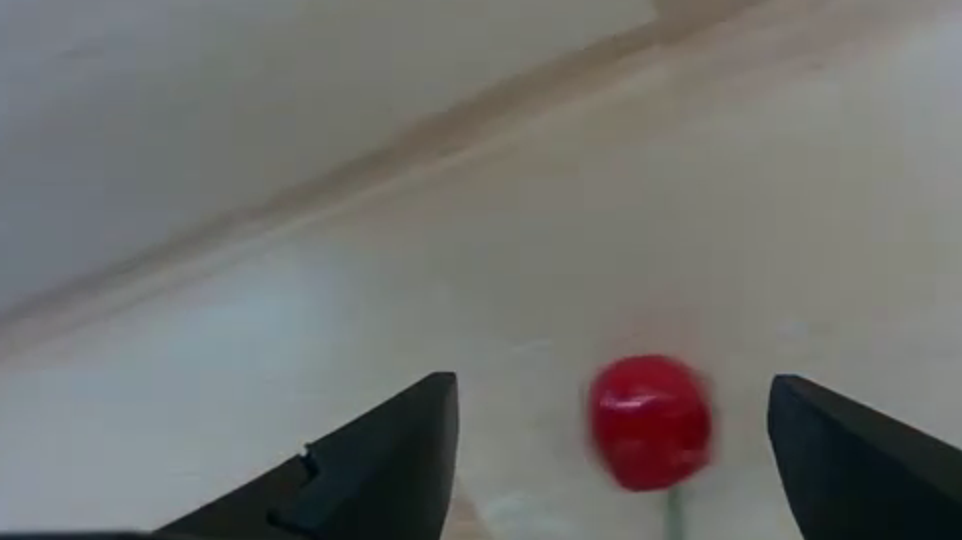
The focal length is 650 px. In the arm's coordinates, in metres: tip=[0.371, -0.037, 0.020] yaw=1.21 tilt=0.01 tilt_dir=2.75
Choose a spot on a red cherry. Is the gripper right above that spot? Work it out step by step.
Red cherry: at (651, 419)
Where the gripper would land: (610, 358)
Offset right in the picture: about 0.008 m
Offset up in the picture: about -0.010 m
Picture right, in the arm's axes = (cos(yaw), sin(yaw)) = (cos(1.21), sin(1.21)) = (0.353, 0.936)
Picture up, in the arm's axes = (-sin(yaw), cos(yaw)) = (-0.936, 0.353)
Move = offset right * picture right + offset up * picture up = 0.008 * (0.353, 0.936) + (-0.010) * (-0.936, 0.353) = (0.012, 0.004) m
Goal = tip + move = (0.371, -0.037) + (0.012, 0.004) = (0.383, -0.033) m
Length of the move = sqrt(0.012^2 + 0.004^2) = 0.013 m
Lined up (within 0.02 m)? 0.013 < 0.02, so yes
